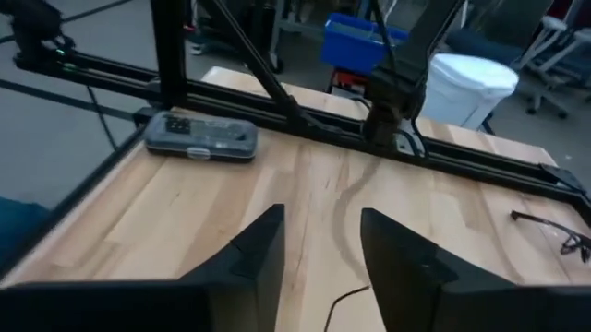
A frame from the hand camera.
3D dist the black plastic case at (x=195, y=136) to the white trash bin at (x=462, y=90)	1411 millimeters.
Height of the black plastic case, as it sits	31 millimeters.
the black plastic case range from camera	420 millimeters.
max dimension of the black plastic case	154 millimeters.
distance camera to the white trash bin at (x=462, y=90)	1425 millimeters.
